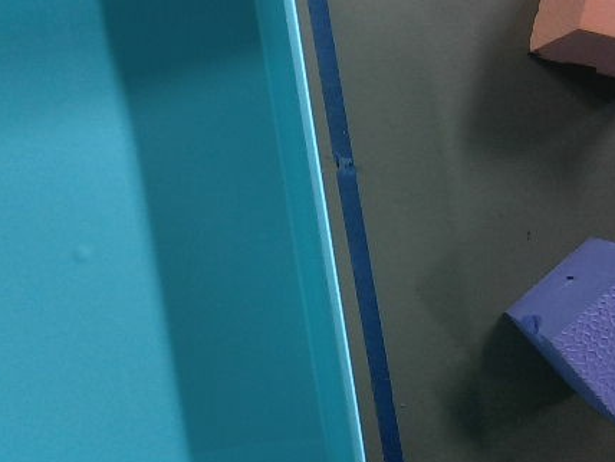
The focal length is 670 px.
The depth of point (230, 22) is 33.6cm.
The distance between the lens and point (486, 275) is 35.9cm.
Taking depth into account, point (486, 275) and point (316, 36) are 15.3cm apart.
